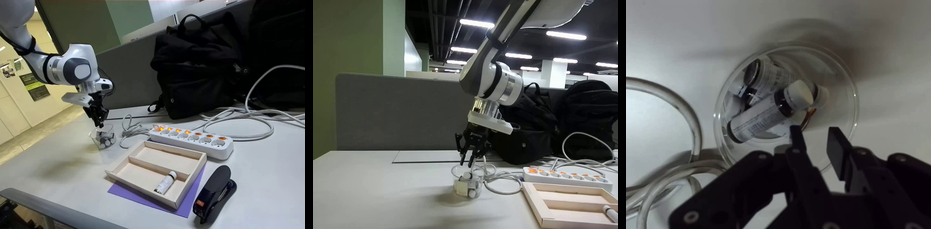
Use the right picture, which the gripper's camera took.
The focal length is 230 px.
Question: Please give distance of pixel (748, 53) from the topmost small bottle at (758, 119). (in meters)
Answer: about 0.07m

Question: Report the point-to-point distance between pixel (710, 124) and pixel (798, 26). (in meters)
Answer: about 0.13m

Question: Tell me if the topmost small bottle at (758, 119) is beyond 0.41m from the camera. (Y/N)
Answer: N

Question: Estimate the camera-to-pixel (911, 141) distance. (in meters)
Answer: about 0.33m

